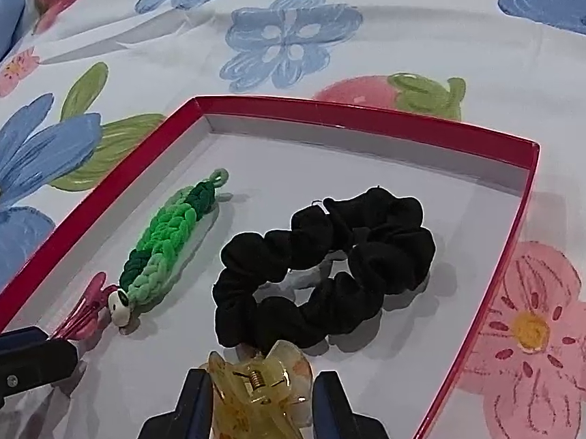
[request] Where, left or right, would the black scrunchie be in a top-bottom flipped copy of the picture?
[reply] Right
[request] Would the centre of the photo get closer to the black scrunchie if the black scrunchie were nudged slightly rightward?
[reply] No
